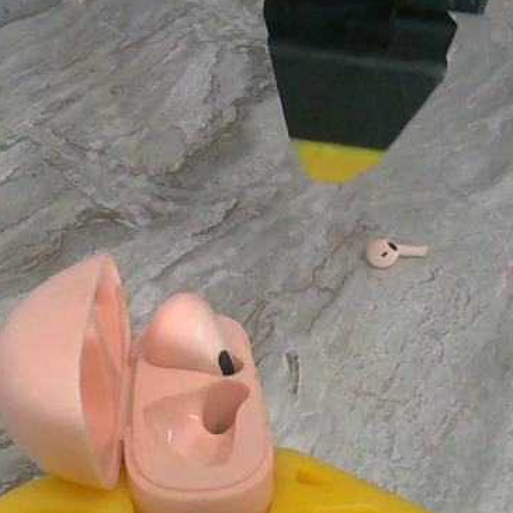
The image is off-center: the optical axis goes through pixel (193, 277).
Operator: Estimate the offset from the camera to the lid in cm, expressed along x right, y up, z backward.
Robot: (-1.7, -0.8, -7.1)
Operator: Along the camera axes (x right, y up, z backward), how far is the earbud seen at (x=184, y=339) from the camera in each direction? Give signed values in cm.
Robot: (-0.1, -1.0, -8.9)
